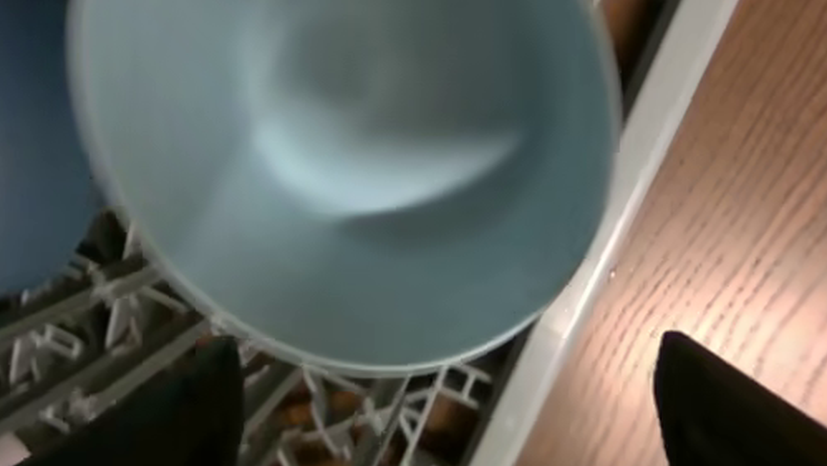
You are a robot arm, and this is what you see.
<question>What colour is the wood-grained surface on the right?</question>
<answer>Reddish brown</answer>
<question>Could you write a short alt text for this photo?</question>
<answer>A blurry close-up of a round, pale blue-grey dish over a grey rack, beside a wood-grained surface.</answer>
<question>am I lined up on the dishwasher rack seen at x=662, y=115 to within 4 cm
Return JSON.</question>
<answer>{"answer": false}</answer>
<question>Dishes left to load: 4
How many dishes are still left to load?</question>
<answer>4 dishes</answer>
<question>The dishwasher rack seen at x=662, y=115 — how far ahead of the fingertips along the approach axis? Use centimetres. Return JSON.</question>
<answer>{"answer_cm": 12.2}</answer>
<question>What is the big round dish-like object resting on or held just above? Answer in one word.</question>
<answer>Rack</answer>
